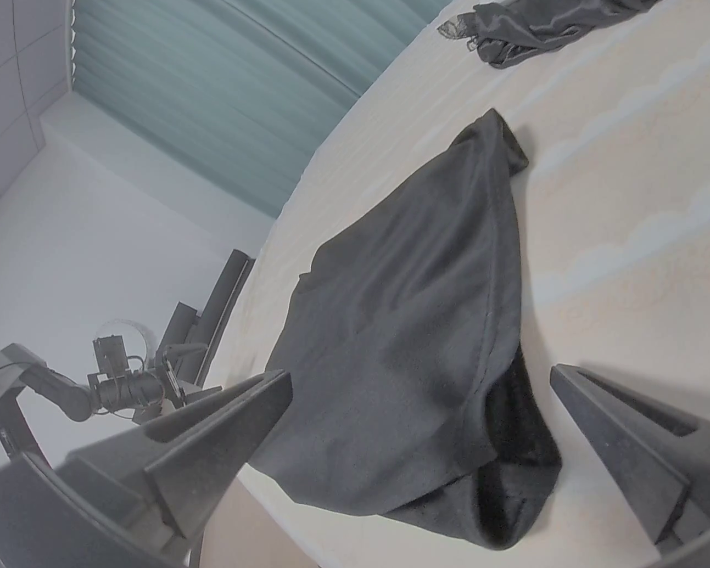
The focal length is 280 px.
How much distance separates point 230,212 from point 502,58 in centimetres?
273.1

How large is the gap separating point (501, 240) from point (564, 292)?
41mm

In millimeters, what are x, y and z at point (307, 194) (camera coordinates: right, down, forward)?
(-158, -282, 895)

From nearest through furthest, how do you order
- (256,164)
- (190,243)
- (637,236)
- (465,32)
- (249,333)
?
1. (637,236)
2. (465,32)
3. (249,333)
4. (256,164)
5. (190,243)

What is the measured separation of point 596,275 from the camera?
0.290 feet

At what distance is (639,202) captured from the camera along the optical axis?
0.077 m

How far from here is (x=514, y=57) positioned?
0.183m

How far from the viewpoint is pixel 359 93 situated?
1477 millimetres

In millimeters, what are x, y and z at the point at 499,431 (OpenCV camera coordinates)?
(53, 59, 97)

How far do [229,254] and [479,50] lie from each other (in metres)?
2.675

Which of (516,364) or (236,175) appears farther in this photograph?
(236,175)

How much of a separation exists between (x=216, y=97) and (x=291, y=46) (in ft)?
2.421

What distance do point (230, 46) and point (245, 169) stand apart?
103.8 cm

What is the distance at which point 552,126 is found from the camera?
0.132 metres

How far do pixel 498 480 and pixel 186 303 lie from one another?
9.172ft

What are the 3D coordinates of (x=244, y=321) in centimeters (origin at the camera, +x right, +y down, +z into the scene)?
(-29.8, 10.6, 77.3)

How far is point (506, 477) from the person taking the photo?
0.282 feet

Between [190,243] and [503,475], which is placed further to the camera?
[190,243]

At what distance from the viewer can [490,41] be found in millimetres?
198

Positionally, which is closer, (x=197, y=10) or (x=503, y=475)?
(x=503, y=475)

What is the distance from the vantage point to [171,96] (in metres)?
1.753

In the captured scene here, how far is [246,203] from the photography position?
104.71 inches

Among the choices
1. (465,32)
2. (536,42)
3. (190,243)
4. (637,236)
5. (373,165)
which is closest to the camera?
(637,236)
